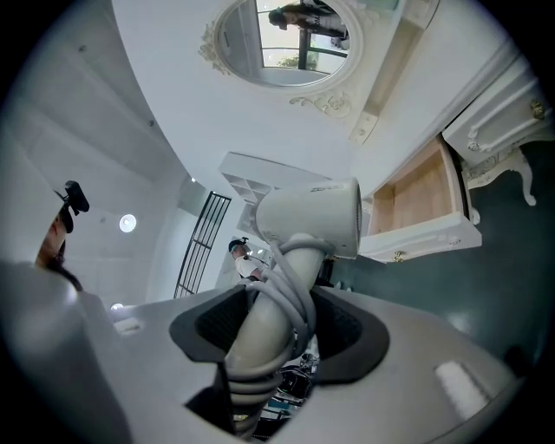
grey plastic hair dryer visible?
Yep

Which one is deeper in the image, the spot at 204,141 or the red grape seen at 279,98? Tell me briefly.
I don't see the red grape anywhere in the frame.

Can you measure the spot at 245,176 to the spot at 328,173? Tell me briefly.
About 0.754 metres, straight-line.

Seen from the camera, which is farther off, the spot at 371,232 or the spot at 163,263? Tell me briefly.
The spot at 163,263 is deeper.

